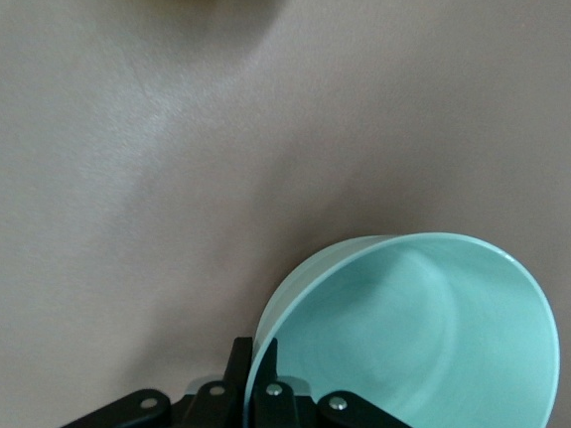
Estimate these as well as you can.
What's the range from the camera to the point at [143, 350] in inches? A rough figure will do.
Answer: 7
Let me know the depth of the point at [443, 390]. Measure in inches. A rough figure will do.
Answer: 7
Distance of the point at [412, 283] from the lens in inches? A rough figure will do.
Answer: 7
